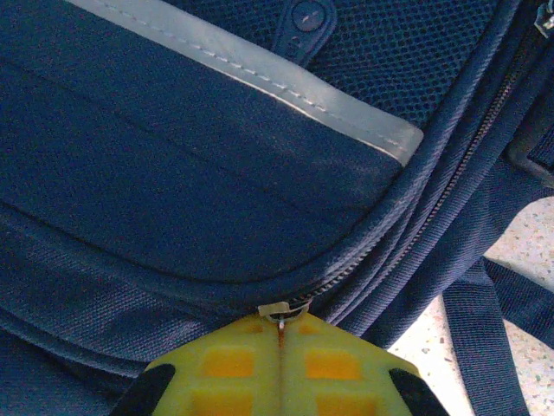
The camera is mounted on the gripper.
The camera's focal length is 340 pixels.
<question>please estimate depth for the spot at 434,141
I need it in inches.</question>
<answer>About 3.0 in.</answer>
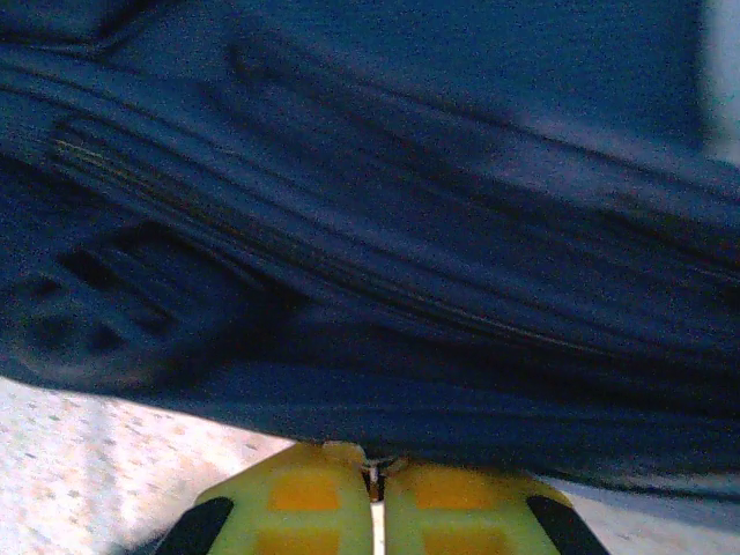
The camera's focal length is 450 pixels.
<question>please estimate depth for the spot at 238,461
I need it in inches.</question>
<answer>About 6.4 in.</answer>
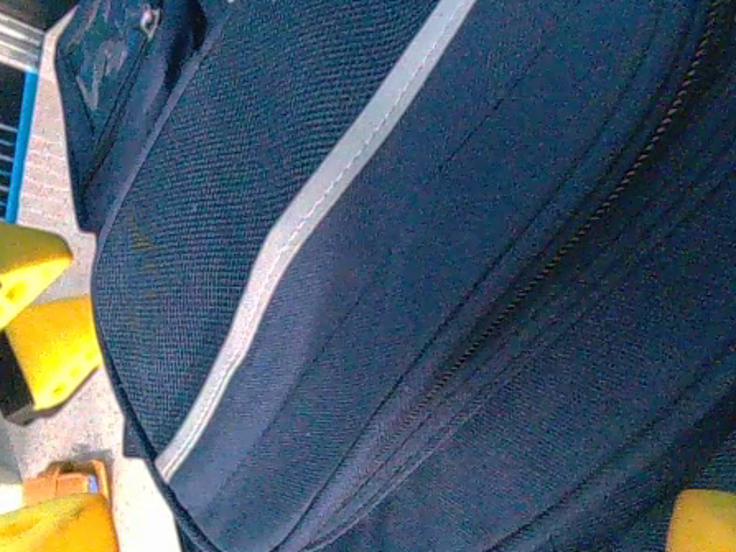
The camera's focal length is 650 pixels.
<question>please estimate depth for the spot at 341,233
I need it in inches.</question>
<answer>About 6.2 in.</answer>
